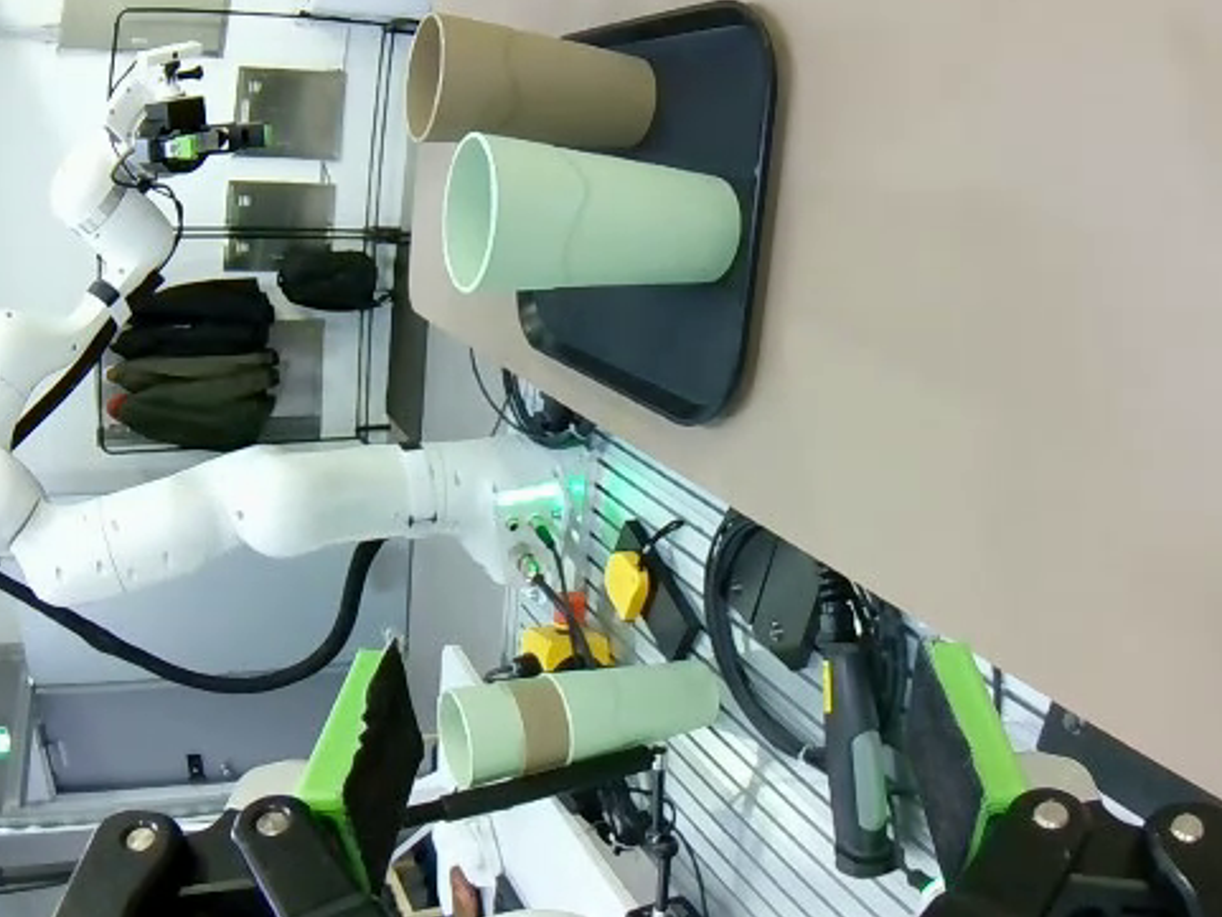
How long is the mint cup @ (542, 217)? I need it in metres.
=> about 0.174 metres
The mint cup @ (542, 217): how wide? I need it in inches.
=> about 2.9 inches
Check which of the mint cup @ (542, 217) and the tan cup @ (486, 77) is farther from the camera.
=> the tan cup
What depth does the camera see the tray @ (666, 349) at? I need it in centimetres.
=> about 61.0 centimetres
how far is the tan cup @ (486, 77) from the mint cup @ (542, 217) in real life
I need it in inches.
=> about 5.7 inches
